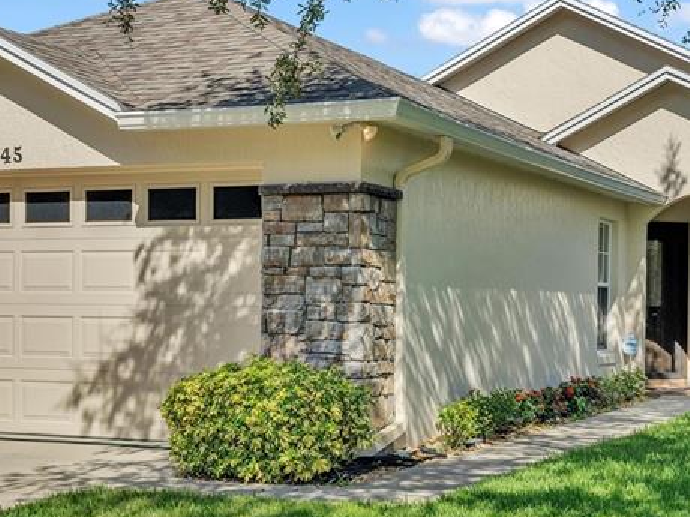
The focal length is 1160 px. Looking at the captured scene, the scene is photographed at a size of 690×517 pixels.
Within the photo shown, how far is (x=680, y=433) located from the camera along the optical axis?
11456mm

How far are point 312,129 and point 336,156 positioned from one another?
319 millimetres

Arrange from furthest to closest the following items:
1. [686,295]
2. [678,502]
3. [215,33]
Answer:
1. [686,295]
2. [215,33]
3. [678,502]

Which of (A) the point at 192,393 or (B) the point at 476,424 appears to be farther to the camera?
(B) the point at 476,424

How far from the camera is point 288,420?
8.59 meters

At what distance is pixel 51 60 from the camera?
10.3 m

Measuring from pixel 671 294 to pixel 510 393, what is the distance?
7008mm

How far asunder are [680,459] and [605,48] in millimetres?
11338

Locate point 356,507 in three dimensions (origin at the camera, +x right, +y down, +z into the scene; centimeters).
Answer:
(8, 165, 773)

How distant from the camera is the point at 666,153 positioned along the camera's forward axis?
16321mm

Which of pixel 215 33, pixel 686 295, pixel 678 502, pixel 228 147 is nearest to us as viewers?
pixel 678 502

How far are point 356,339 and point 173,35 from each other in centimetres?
453

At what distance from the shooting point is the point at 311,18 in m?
8.34

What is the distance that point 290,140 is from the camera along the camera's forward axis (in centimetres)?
972

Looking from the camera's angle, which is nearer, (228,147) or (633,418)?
(228,147)

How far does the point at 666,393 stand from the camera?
655 inches

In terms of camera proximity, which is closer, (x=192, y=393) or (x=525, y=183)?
(x=192, y=393)

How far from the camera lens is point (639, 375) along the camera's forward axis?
54.3 feet

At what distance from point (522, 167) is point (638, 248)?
5.03 m

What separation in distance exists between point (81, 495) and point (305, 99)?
349cm

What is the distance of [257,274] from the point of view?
1026 cm

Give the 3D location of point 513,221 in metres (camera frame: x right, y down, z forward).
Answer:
(1.86, -0.42, 12.75)

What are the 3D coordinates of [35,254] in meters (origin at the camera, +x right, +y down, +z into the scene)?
(-2.96, -0.05, 11.05)
